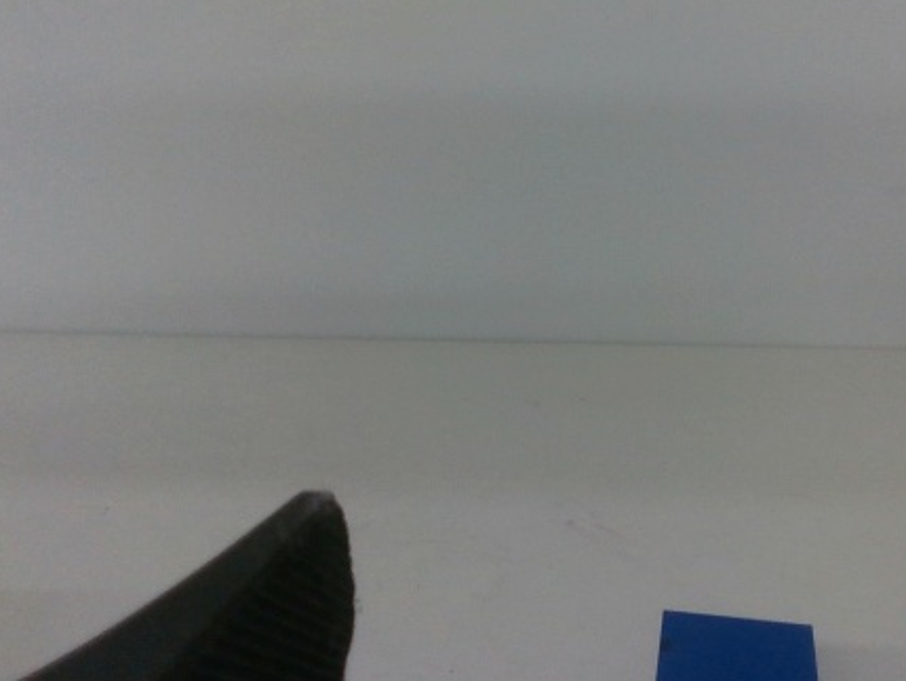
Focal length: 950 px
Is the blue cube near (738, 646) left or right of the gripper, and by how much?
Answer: Right: 4cm.
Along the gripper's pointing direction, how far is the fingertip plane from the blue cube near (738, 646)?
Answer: Around 17cm.
